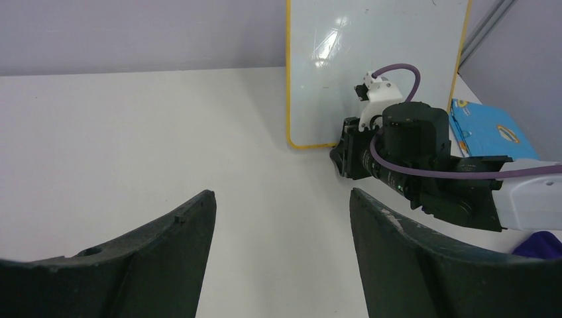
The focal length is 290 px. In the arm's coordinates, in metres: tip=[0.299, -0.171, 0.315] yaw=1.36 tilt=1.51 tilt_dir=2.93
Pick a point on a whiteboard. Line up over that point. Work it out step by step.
Whiteboard: at (352, 36)
Where the gripper would land: (248, 302)
Offset right in the picture ≈ 0.133 m
Offset up in the picture ≈ 0.371 m
Picture right, in the arm's axes = (cos(yaw), sin(yaw)) = (cos(1.36), sin(1.36)) = (0.209, 0.978)
Picture up, in the arm's axes = (-sin(yaw), cos(yaw)) = (-0.978, 0.209)
Move = offset right · picture right + offset up · picture up = 0.133 · (0.209, 0.978) + 0.371 · (-0.978, 0.209) = (-0.335, 0.208) m
Goal = tip + move = (0.299, -0.171) + (-0.335, 0.208) = (-0.036, 0.037) m
Length of the move = √((-0.335)² + 0.208²) = 0.394 m
Already lined up (within 0.02 m)? 0.394 ≥ 0.02, so no
